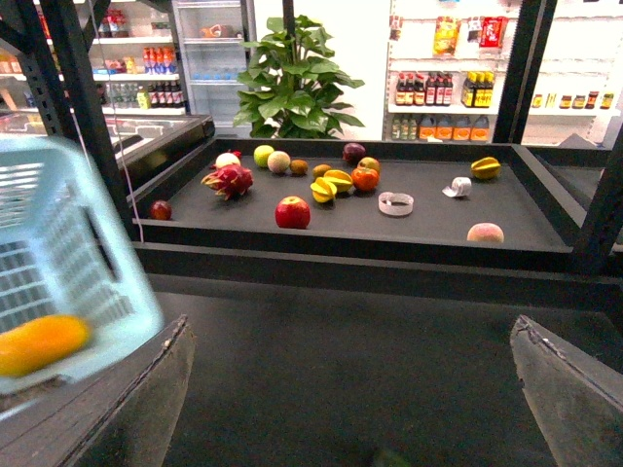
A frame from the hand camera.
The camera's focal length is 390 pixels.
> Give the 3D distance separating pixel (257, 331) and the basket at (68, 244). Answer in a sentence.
The Euclidean distance from pixel (257, 331) to the basket at (68, 244) measures 34.4 cm.
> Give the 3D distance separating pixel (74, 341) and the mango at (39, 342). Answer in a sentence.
The Euclidean distance from pixel (74, 341) to the mango at (39, 342) measures 3.7 cm.
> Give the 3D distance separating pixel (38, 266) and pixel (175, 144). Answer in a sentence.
The Euclidean distance from pixel (38, 266) to pixel (175, 144) measures 90.9 cm.
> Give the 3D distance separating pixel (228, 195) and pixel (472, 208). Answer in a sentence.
The Euclidean distance from pixel (228, 195) to pixel (472, 208) measures 73.5 cm.
